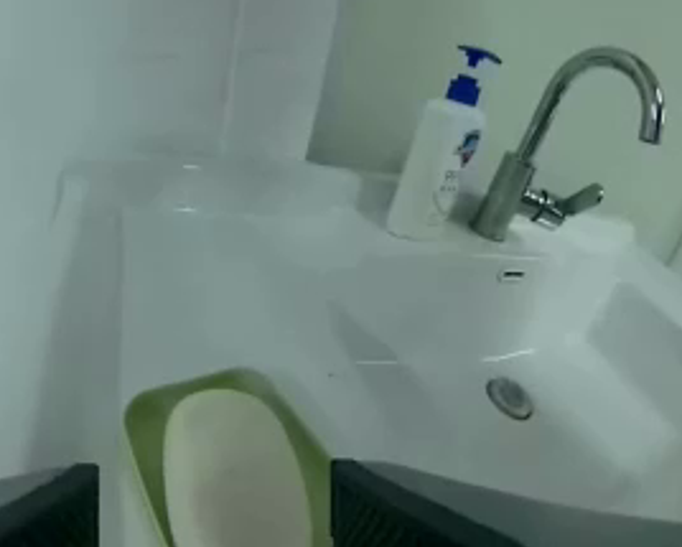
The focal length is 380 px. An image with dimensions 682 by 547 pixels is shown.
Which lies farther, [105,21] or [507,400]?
[507,400]

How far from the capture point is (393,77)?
0.58m

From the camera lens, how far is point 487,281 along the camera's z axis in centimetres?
49.7

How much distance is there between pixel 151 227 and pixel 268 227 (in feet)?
0.40

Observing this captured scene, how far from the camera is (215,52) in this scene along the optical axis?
0.33 m

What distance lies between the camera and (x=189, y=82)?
335 millimetres

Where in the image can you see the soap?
(237,489)

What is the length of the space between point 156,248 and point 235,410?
0.654 feet

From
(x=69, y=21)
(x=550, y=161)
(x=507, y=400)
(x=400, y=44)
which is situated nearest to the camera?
(x=69, y=21)

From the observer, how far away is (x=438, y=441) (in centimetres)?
40.6

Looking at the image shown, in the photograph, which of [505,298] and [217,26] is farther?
[505,298]

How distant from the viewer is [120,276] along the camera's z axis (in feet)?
0.85

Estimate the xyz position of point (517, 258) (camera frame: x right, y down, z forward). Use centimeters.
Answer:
(23.2, -2.0, 51.4)

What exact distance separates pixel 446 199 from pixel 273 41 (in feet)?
0.78

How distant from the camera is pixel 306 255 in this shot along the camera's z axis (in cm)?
37.4

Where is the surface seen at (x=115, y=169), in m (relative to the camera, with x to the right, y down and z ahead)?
(-0.226, -0.112, 0.341)

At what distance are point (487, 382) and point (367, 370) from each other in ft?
0.58

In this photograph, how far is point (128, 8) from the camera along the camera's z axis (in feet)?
0.91
